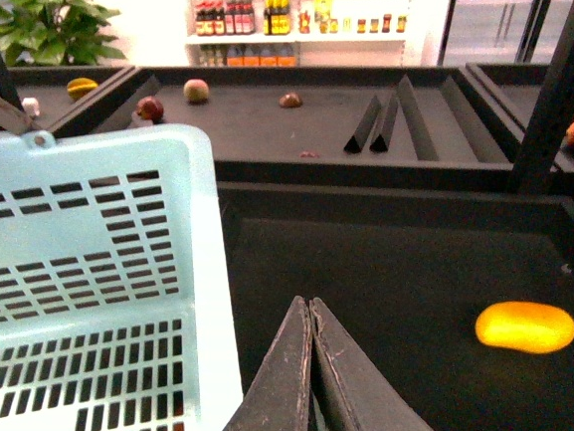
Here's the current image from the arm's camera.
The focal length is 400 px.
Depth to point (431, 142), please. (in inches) Its depth is about 39.5 inches.
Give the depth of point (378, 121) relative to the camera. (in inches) That's 48.0 inches.
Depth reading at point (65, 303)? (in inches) Its depth is about 15.3 inches.
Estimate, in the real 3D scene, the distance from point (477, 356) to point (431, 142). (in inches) Around 23.8 inches.
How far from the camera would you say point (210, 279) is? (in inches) Around 8.1 inches.
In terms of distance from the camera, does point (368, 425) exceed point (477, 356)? No
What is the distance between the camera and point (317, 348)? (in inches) 3.2 inches from the camera.
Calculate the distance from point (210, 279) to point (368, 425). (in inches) Somewhere around 6.1 inches.
